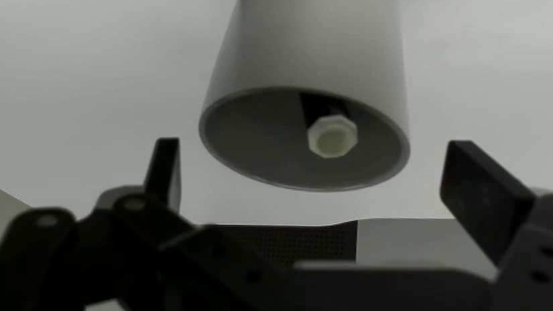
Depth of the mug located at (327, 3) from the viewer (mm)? About 187 mm
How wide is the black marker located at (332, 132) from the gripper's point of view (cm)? About 1.4 cm
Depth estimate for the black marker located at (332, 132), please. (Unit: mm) About 161 mm
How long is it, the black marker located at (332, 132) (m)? About 0.022 m
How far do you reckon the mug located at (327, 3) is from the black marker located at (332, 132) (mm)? About 54 mm
